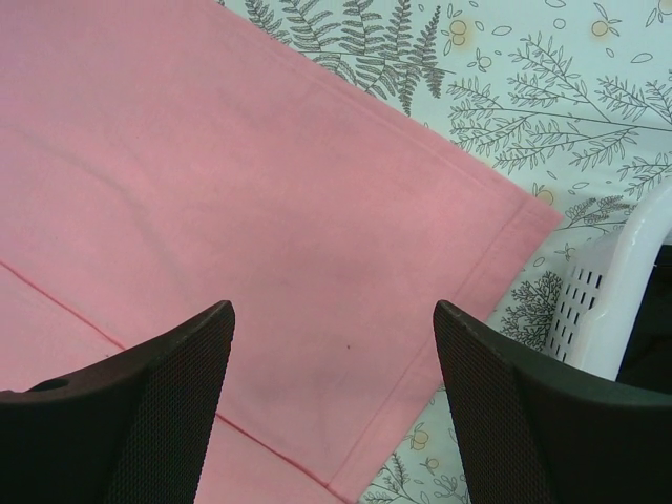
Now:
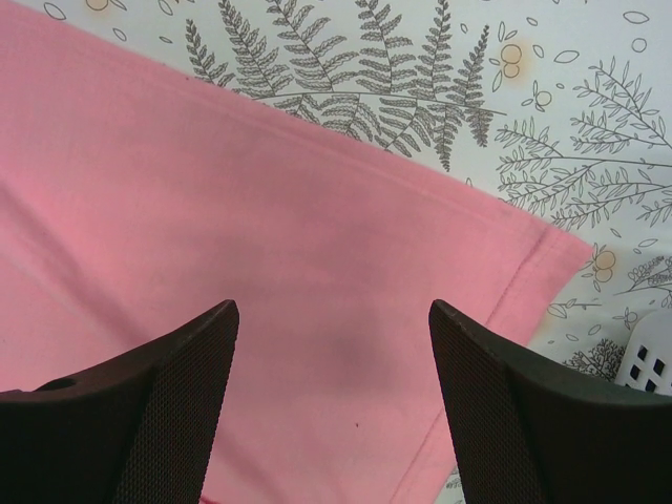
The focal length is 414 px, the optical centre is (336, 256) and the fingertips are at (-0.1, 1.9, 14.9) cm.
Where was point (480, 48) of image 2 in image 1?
[433, 23]
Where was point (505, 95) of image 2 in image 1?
[454, 58]
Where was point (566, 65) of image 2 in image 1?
[502, 37]
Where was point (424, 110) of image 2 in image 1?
[390, 68]
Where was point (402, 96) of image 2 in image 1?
[373, 56]
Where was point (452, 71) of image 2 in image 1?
[412, 39]
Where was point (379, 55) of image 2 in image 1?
[356, 25]
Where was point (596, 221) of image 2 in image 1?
[534, 163]
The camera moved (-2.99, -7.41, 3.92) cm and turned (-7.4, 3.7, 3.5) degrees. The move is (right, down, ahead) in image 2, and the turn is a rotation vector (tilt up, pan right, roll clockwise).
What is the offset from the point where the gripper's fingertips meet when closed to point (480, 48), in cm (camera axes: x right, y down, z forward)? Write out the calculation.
Same point in image 1: (433, 23)
Lens distortion: small
With the camera's turn undone = (433, 23) rotated by (7.4, -3.7, -3.5) degrees = (395, -55)
Parallax in y = -55 - 48 = -103 px
Pixels from centre = -55 - 256 = -311 px
Depth = (focal length * move down - pixels from centre * move ahead) / parallax = (414 * (-7.41) - (-311) * 3.92) / (-103) = (-3067.74 - (-1219.12)) / (-103) = -1848.62 / (-103) = 17.9 cm
Right of the camera = (x - centre x) * depth / focal length = (480 - 336) * 17.9 / 414 = 6.2 cm
Down from the camera = (y - centre y) * depth / focal length = (48 - 256) * 17.9 / 414 = -9.0 cm
From the fingertips = (right, down, depth) - fingertips = (6.2, -9.0, 17.9) - (-0.1, 1.9, 14.9) = (6.3, -10.9, 3.0) cm
Is that point where the fingertips would close? no
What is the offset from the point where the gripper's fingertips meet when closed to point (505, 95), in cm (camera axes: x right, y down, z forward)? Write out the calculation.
Same point in image 1: (454, 58)
Lens distortion: small
With the camera's turn undone = (454, 58) rotated by (7.4, -3.7, -3.5) degrees = (419, -15)
Parallax in y = -15 - 95 = -110 px
Pixels from centre = -15 - 256 = -271 px
Depth = (focal length * move down - pixels from centre * move ahead) / parallax = (414 * (-7.41) - (-271) * 3.92) / (-110) = (-3067.74 - (-1062.32)) / (-110) = -2005.42 / (-110) = 18.2 cm
Right of the camera ≈ 7.6 cm
Down from the camera ≈ -7.2 cm
From the fingertips = (right, down, depth) - fingertips = (7.6, -7.2, 18.2) - (-0.1, 1.9, 14.9) = (7.7, -9.1, 3.3) cm
Is that point where the fingertips would close? no
